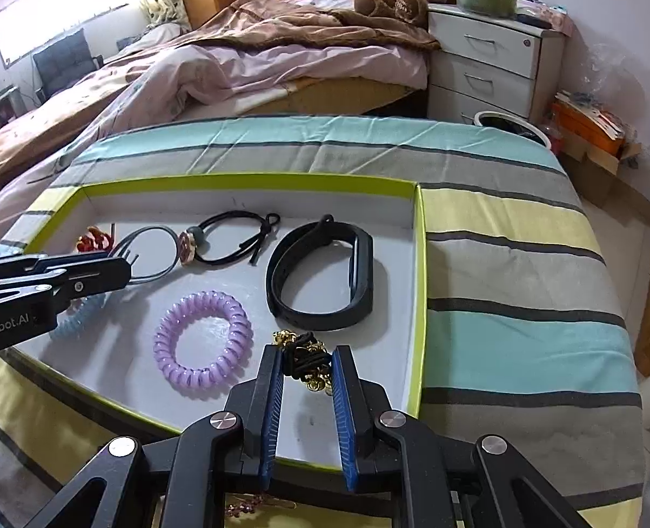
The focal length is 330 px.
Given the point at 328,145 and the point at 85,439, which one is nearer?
the point at 85,439

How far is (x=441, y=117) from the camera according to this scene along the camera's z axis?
1.09m

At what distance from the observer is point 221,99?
2.338 ft

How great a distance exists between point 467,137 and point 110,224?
0.33 metres

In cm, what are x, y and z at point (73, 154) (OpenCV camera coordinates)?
(-48.4, -22.0, 48.5)

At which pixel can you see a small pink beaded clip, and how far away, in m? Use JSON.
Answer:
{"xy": [247, 506], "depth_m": 0.102}

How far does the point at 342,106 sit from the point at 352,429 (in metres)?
0.98

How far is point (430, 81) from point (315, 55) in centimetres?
47.4

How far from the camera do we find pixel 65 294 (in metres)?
0.12

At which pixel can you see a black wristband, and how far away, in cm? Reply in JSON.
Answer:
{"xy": [322, 278], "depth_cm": 18.1}

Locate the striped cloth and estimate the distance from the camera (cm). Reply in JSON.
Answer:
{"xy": [512, 288], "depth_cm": 16.6}

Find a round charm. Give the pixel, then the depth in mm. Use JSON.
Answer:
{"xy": [226, 237], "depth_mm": 209}

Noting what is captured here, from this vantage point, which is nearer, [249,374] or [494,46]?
[249,374]

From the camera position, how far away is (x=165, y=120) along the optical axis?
2.069 feet

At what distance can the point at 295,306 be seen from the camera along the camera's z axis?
0.17m

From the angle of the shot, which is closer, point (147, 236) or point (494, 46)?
point (147, 236)

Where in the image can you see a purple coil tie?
(202, 339)

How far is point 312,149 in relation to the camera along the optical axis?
0.910 ft

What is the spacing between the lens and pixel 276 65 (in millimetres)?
751

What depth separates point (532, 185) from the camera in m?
0.23

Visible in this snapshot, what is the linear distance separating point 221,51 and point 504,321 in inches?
34.49

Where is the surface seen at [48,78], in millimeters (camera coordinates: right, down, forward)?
(-1993, -1401, 1505)
